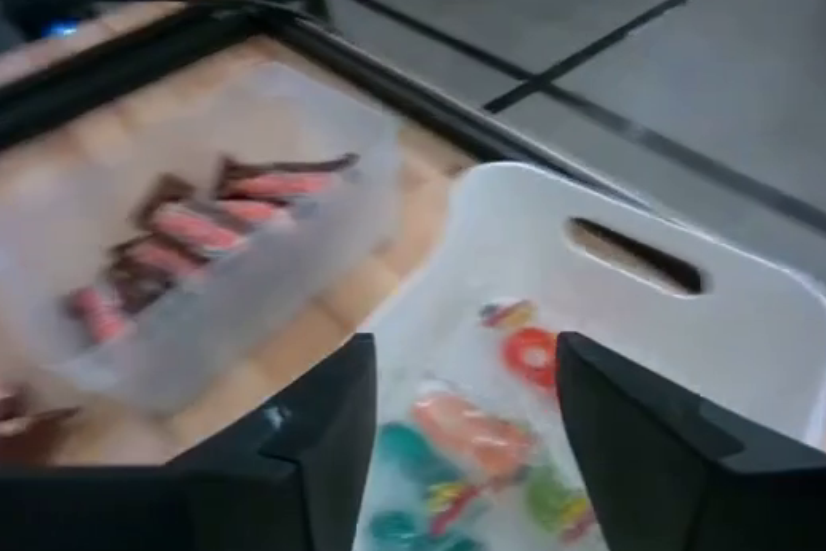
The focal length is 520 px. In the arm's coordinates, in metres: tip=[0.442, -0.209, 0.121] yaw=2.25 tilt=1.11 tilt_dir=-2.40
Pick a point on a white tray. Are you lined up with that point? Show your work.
White tray: at (672, 333)
Where the gripper would land if lowered straight down: (499, 520)
Error right in the image ≈ 0.075 m
Error up in the image ≈ 0.063 m
Image right, in the arm's axes = (cos(yaw), sin(yaw)) = (cos(2.25), sin(2.25)) = (-0.628, 0.778)
Image up, in the arm's axes = (-sin(yaw), cos(yaw)) = (-0.778, -0.628)
Move = error right × image right + error up × image up = 0.075 × (-0.628, 0.778) + 0.063 × (-0.778, -0.628) = (-0.096, 0.019) m
Goal = tip + move = (0.442, -0.209) + (-0.096, 0.019) = (0.346, -0.190) m
Distance to move = √((-0.096)² + 0.019²) = 0.098 m
Lined up (within 0.02 m)? 0.098 ≥ 0.02, so no
